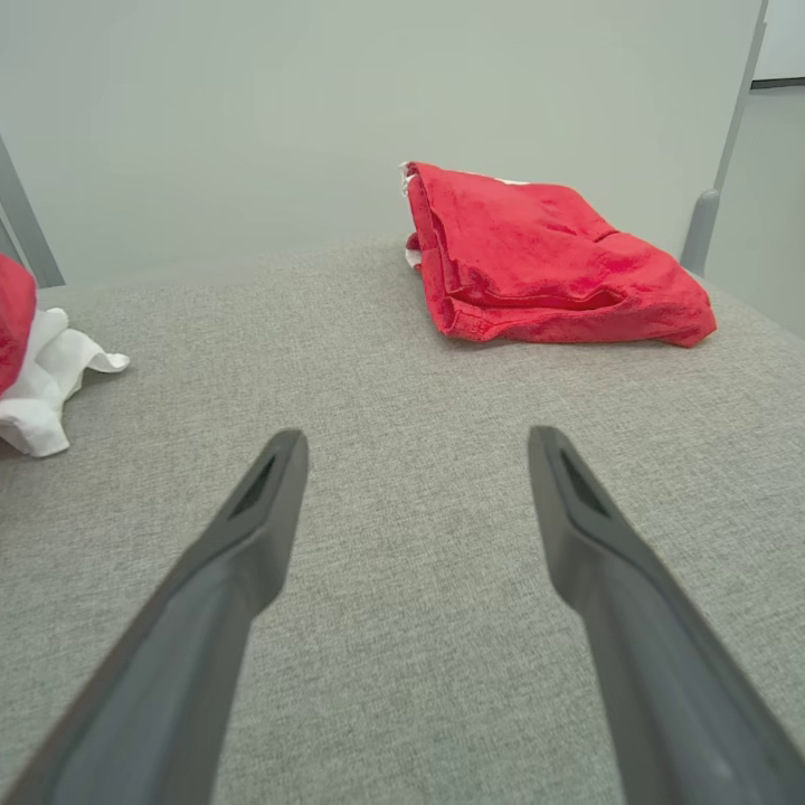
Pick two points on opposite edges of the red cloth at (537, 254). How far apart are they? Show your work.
Real size ~ 14.6 cm
Opposite edges: (420, 251), (672, 258)
Apparent size = sqrt((672 - 420)**2 + (258 - 251)**2) = 252 px
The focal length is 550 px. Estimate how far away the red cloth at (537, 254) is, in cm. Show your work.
Depth = focal length * real size / apparent size = 550 * 14.6 / 252 = 31.9 cm
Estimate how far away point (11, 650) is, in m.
0.174
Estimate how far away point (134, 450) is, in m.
0.241
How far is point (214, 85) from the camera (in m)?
0.613
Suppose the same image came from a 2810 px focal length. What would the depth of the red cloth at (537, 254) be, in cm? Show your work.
Depth = focal length * real size / apparent size = 2810 * 14.6 / 252 = 162.8 cm
